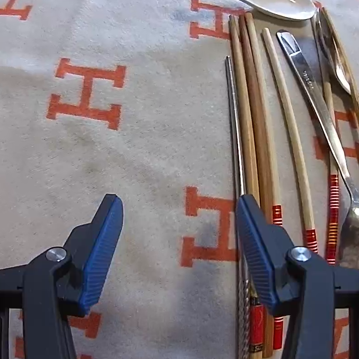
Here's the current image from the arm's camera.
Which sits in front relative to the camera, pixel x=230, y=331 or the cloth @ x=78, y=20?
A: the cloth @ x=78, y=20
B: pixel x=230, y=331
Answer:
B
What's the distance to pixel x=270, y=163 from the camera position?
A: 23.3 cm
B: 16.1 cm
Answer:
B
Between pixel x=230, y=331 and the wooden chopsticks @ x=259, y=129, how far is it?
A: 40.8 cm
B: 22.4 cm
C: 74.4 cm
D: 12.3 cm
Answer:
D
Distance of the wooden chopsticks @ x=259, y=129 from the lens?
A: 29.2 cm
B: 16.7 cm
Answer:
B
Please tell me the depth of the metal chopstick @ x=239, y=166 as seen from the camera.
A: 16.1 cm
B: 3.4 cm
C: 7.4 cm
D: 1.6 cm
Answer:
A
